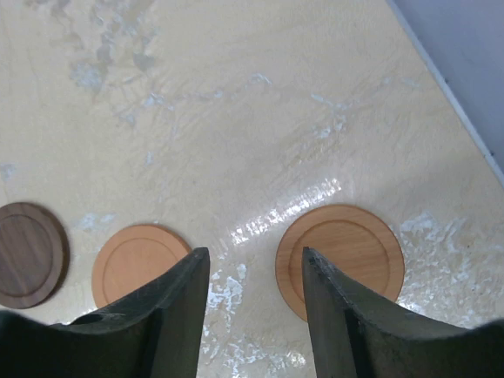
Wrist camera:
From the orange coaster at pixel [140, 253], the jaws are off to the right as seen in the photo.
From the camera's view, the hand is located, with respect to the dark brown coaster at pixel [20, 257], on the right.
